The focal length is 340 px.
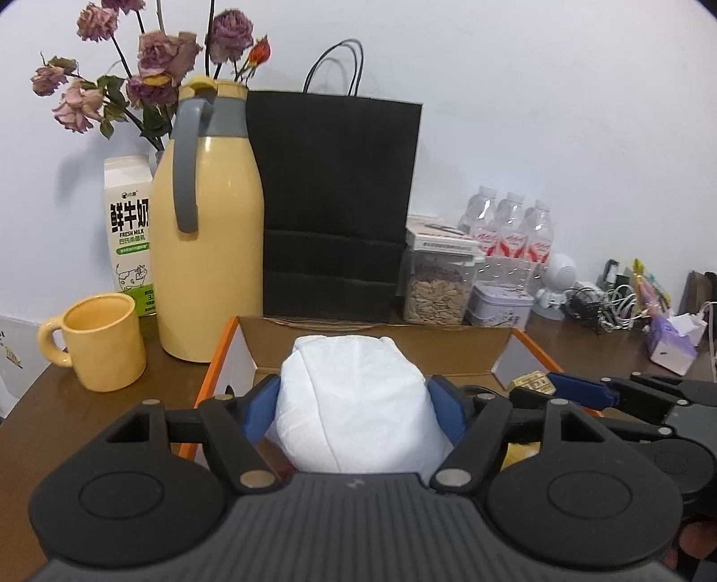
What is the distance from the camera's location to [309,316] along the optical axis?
0.50m

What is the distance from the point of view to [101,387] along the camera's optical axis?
270mm

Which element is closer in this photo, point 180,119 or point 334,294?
point 180,119

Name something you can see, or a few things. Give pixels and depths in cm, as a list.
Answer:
- box (502, 354): 38.7 cm
- bench (103, 403): 26.0 cm

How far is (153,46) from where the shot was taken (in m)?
0.24

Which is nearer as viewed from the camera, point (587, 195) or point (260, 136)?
point (260, 136)

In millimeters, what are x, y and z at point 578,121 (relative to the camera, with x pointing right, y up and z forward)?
(460, 369, 506)

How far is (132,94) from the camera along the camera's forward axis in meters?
0.28

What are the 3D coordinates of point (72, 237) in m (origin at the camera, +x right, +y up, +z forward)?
(-0.599, 0.129, 0.508)

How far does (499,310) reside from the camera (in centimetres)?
50.4

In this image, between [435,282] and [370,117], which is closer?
[370,117]

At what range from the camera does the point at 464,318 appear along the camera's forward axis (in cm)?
54.2

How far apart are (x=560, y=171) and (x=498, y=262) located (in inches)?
9.85

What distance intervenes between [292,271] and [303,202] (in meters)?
0.10

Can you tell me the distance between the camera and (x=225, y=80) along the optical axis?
0.27 m

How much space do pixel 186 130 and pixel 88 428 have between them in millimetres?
287

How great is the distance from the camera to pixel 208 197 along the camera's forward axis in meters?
0.29

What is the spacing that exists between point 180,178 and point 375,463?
261mm
